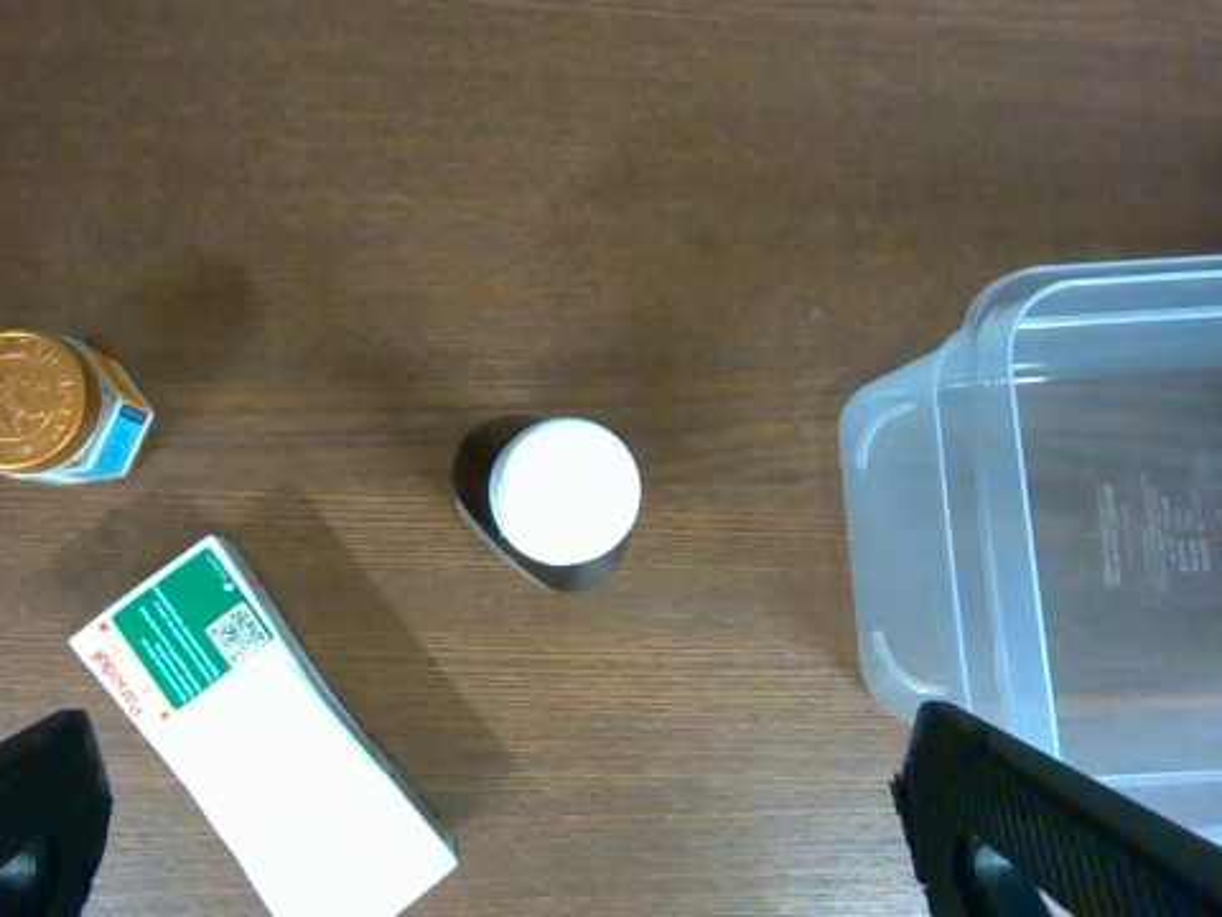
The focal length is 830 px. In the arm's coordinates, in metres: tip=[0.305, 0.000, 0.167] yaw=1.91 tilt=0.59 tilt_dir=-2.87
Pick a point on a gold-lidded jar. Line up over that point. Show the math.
Gold-lidded jar: at (19, 385)
Where the gripper would land: (485, 634)
Error right in the picture ~ -0.126 m
Error up in the picture ~ 0.069 m
Picture right, in the arm's axes = (cos(yaw), sin(yaw)) = (cos(1.91), sin(1.91)) = (-0.333, 0.943)
Picture up, in the arm's axes = (-sin(yaw), cos(yaw)) = (-0.943, -0.333)
Move = error right * picture right + error up * picture up = -0.126 * (-0.333, 0.943) + 0.069 * (-0.943, -0.333) = (-0.023, -0.142) m
New position = tip + move = (0.305, 0.000) + (-0.023, -0.142) = (0.282, -0.142) m
Distance to move = sqrt((-0.023)**2 + (-0.142)**2) = 0.144 m
Already lined up (within 0.02 m)? 0.144 >= 0.02, so no
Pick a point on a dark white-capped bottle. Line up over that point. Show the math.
Dark white-capped bottle: at (546, 472)
Where the gripper would land: (485, 634)
Error right in the picture ~ 0.010 m
Error up in the picture ~ 0.041 m
Picture right, in the arm's axes = (cos(yaw), sin(yaw)) = (cos(1.91), sin(1.91)) = (-0.333, 0.943)
Picture up, in the arm's axes = (-sin(yaw), cos(yaw)) = (-0.943, -0.333)
Move = error right * picture right + error up * picture up = 0.010 * (-0.333, 0.943) + 0.041 * (-0.943, -0.333) = (-0.042, -0.004) m
New position = tip + move = (0.305, 0.000) + (-0.042, -0.004) = (0.263, -0.004) m
Distance to move = sqrt((-0.042)**2 + (-0.004)**2) = 0.042 m
Already lined up (within 0.02 m)? 0.042 >= 0.02, so no
